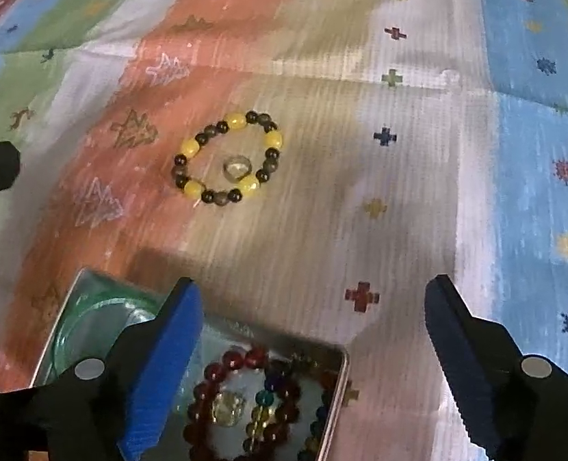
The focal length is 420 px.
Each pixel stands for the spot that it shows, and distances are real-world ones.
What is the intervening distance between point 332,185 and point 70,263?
188 mm

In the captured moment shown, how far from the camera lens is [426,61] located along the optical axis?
0.311 meters

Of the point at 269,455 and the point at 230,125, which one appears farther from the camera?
the point at 230,125

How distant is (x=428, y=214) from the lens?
0.260m

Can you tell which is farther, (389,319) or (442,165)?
(442,165)

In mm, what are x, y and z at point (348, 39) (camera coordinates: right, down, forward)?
(54, -162, 330)

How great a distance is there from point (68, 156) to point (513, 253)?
33.5 centimetres

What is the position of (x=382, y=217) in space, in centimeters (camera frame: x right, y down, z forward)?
(6.2, -0.8, 26.4)

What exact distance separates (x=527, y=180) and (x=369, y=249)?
12.7cm

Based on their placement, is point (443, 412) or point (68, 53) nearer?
point (443, 412)

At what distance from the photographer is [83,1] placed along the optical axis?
15.96 inches

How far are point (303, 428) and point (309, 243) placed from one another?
11.3 cm

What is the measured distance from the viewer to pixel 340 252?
0.851 feet

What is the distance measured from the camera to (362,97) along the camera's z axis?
303 mm

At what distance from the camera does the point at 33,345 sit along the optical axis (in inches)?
9.35

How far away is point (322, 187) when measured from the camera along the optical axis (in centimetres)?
27.8

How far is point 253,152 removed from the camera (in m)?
0.297

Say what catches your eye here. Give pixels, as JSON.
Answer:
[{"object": "green bangle", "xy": [96, 318]}]
